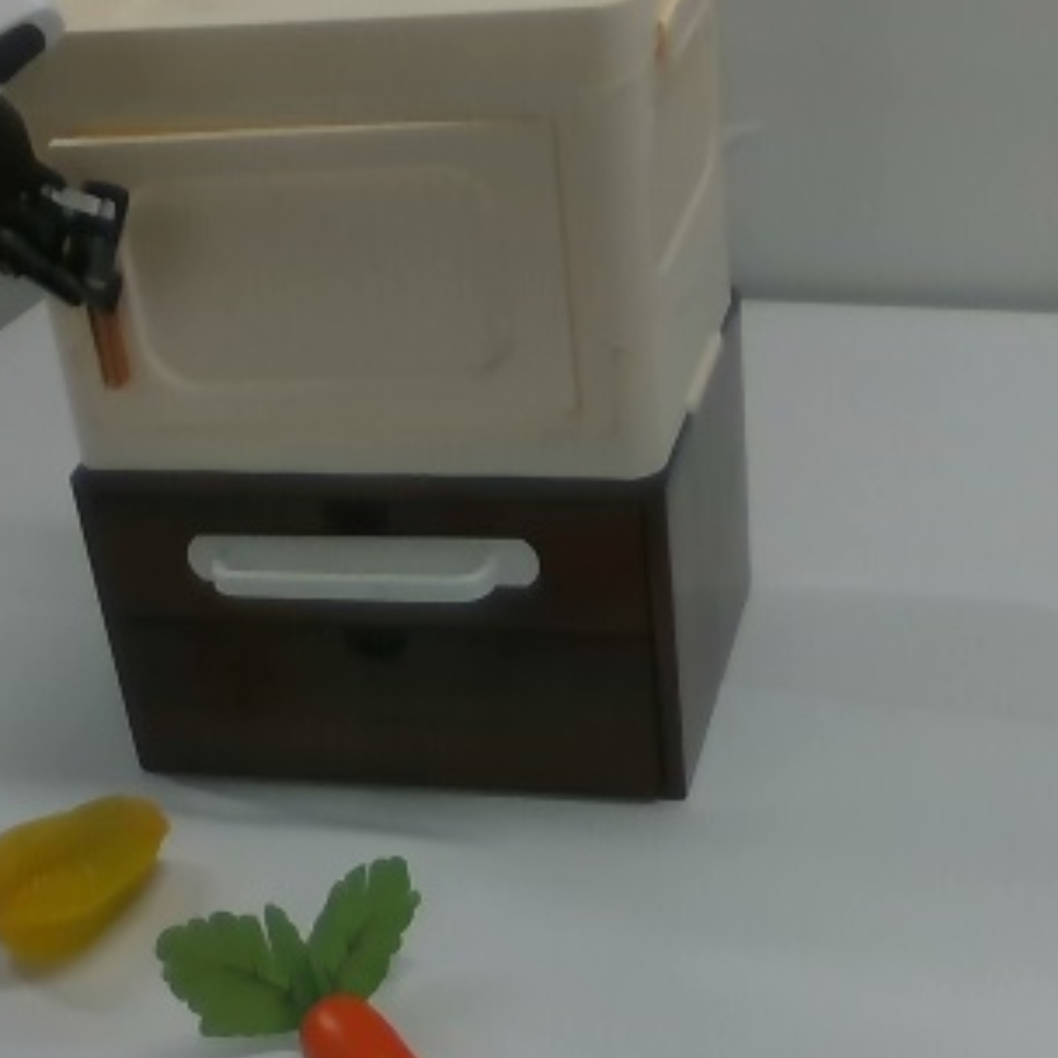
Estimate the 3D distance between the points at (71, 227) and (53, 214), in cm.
4.8
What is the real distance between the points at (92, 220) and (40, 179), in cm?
3.1
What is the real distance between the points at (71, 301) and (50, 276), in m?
0.023
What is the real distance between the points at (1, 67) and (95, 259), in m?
0.135
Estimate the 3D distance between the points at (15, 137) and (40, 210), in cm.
3.8
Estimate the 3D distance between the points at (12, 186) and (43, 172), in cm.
2.4
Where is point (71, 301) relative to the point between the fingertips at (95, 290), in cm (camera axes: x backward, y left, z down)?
0.2, 1.3, 0.6
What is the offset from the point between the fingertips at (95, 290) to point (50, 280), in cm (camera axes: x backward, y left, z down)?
2.2, 2.0, -0.1
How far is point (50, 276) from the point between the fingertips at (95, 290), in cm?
3.0
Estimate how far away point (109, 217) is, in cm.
100.9
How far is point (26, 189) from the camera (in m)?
0.989
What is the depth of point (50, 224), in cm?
101.6
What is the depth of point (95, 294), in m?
1.093
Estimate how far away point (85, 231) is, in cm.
101.9
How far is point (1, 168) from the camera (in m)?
0.970
